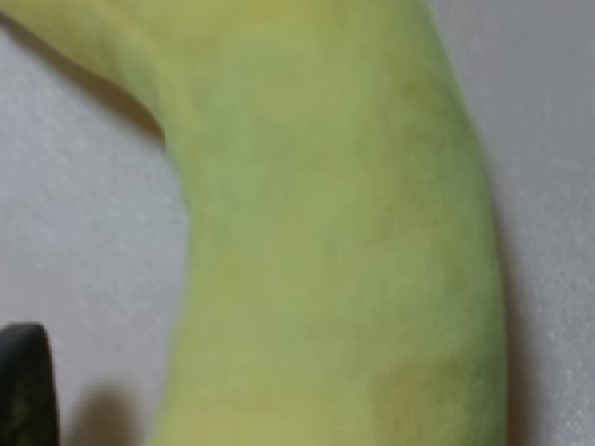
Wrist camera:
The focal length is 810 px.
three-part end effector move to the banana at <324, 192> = 0.2 inches left, 1.3 inches up, 0.3 inches back
